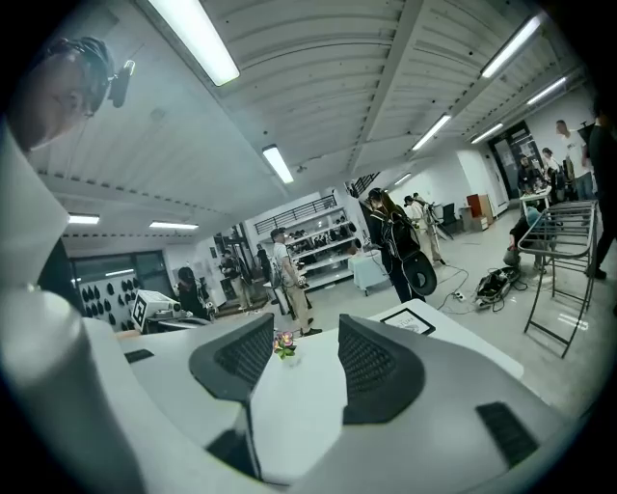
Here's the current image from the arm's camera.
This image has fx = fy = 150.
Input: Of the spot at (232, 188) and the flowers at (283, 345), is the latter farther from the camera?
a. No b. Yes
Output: a. No
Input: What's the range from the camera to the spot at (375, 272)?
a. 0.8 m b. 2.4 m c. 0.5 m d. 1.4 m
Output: b. 2.4 m
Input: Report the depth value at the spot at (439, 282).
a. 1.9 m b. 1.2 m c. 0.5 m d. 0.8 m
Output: a. 1.9 m
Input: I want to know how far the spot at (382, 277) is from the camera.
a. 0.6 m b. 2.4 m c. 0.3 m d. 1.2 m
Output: b. 2.4 m
